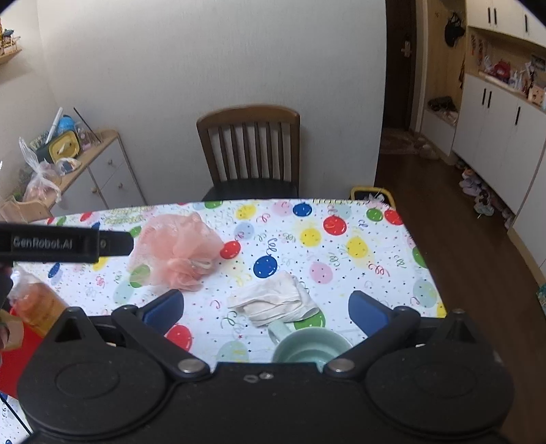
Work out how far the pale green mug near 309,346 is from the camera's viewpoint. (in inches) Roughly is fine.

10

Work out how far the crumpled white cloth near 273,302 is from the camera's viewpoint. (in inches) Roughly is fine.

13

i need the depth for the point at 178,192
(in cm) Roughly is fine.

129

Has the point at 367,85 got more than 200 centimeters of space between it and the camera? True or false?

false

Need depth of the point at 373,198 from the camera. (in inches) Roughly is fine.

48

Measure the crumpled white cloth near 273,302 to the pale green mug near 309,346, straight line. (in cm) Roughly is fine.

9

